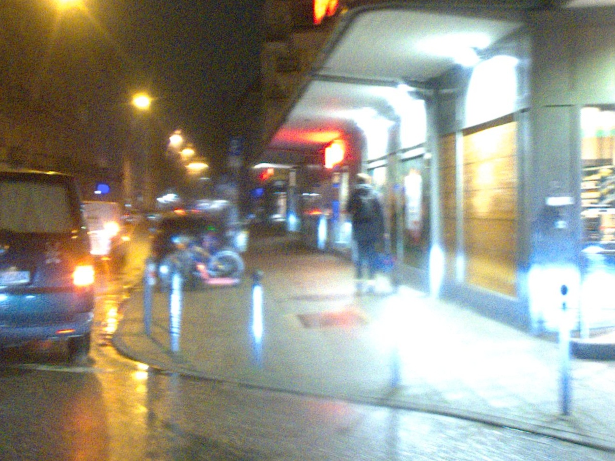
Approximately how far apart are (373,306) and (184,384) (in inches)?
212

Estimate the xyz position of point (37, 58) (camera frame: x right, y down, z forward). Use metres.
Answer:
(-18.86, -11.52, 58.98)

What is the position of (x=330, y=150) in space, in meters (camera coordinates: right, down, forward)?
(0.74, -2.42, 26.04)

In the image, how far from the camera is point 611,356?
25.3 feet

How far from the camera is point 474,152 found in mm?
11389

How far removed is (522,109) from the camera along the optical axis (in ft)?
30.3

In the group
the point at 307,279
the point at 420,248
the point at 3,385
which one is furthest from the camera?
the point at 307,279

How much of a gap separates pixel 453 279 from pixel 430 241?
0.99 meters

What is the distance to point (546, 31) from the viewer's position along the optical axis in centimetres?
885

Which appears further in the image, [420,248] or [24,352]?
[420,248]

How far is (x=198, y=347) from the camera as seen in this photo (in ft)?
31.0

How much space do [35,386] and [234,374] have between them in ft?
5.91

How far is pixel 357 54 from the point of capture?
454 inches

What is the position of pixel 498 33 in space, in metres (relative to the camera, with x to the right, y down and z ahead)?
(2.28, -2.24, 9.62)

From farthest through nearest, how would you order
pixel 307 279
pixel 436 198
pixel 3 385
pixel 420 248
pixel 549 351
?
pixel 307 279
pixel 420 248
pixel 436 198
pixel 549 351
pixel 3 385

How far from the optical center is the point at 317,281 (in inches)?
695

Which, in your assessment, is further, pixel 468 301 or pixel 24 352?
pixel 468 301

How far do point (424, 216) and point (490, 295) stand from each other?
3.74 m

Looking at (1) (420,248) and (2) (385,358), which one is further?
(1) (420,248)

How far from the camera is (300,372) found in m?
7.96

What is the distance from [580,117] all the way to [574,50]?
71 cm

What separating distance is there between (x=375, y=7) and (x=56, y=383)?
493 cm

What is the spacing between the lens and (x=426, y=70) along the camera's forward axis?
12.4 meters
